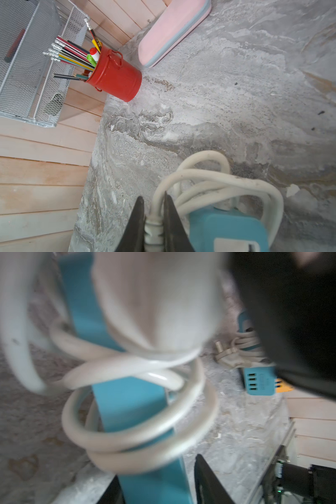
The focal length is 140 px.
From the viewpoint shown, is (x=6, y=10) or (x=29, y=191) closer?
(x=6, y=10)

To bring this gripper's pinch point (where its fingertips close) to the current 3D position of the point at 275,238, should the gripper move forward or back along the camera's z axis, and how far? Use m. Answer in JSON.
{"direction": "forward", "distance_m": 0.045}

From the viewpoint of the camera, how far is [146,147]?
11.38 inches

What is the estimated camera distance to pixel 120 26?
0.467 metres

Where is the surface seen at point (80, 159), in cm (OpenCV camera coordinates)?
(-31.8, 11.1, 47.9)

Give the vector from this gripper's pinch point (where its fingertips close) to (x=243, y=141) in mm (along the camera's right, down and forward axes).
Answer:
(98, -32, 83)

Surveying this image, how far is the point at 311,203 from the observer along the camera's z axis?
0.437 ft

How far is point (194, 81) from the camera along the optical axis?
25.0 cm

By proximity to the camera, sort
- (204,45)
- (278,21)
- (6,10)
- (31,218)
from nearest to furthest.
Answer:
1. (278,21)
2. (204,45)
3. (6,10)
4. (31,218)

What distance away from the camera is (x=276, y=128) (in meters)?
0.162

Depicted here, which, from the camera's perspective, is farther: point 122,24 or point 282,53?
point 122,24

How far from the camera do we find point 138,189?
272 millimetres

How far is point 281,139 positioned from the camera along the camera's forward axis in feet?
0.515

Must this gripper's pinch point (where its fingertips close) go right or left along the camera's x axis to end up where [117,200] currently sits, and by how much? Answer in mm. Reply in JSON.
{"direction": "left", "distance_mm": 106}

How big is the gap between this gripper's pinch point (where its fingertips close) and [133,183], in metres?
0.208

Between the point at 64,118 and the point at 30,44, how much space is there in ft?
0.692

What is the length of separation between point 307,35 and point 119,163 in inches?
14.46

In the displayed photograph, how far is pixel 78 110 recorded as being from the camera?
0.480 meters

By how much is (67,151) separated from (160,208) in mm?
501

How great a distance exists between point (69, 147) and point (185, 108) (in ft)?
1.425

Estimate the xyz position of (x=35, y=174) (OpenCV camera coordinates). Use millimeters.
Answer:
(-395, 134, 384)

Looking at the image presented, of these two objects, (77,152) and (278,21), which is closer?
(278,21)

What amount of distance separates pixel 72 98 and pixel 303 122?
0.574 metres

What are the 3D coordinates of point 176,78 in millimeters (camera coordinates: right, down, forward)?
(15, -88, 282)

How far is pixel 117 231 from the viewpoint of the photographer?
0.279 meters

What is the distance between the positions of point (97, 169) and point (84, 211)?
11.4 cm

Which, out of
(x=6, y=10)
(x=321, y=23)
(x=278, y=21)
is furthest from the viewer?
(x=6, y=10)
